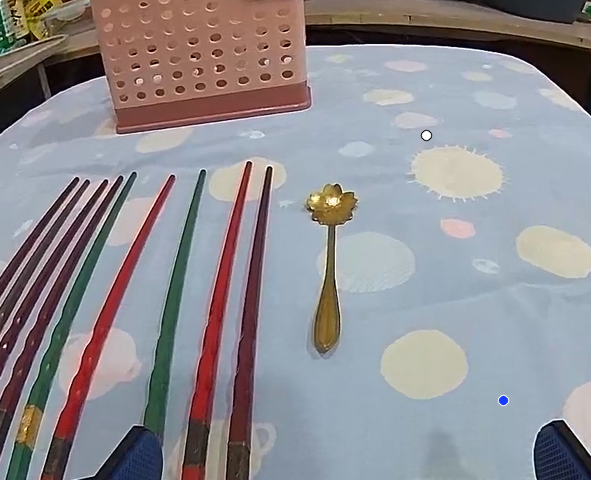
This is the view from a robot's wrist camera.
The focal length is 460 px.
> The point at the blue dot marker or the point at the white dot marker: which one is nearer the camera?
The point at the blue dot marker.
